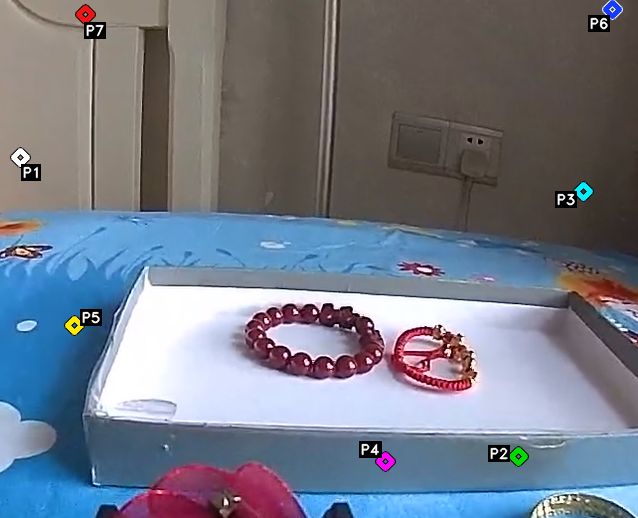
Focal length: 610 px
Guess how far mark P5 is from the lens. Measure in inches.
Roughly 13.7in.
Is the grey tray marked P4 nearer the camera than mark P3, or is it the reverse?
The grey tray marked P4.
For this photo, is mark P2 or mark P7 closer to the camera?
Mark P2.
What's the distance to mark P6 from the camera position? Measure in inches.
Roughly 33.6in.
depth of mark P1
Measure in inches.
Roughly 37.1in.
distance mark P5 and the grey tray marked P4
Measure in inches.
Roughly 8.5in.
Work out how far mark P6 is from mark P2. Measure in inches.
Roughly 34.9in.
